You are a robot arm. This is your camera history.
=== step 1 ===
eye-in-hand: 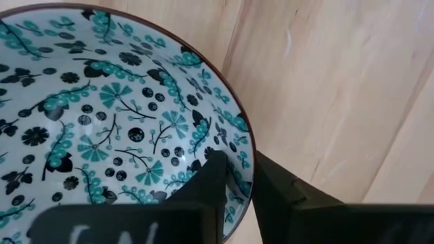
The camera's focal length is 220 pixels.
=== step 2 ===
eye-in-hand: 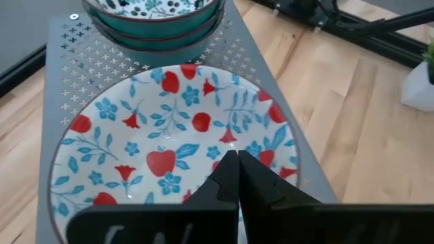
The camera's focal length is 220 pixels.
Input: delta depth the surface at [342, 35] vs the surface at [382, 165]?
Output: 0.138 m
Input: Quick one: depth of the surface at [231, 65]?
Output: 0.246 m
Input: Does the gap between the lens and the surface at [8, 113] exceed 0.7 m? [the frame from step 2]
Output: no
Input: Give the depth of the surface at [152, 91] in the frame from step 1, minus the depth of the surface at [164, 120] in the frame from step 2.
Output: -0.040 m
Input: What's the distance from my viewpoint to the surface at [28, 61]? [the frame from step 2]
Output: 0.389 m
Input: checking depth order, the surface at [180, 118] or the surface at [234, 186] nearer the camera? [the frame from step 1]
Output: the surface at [234, 186]
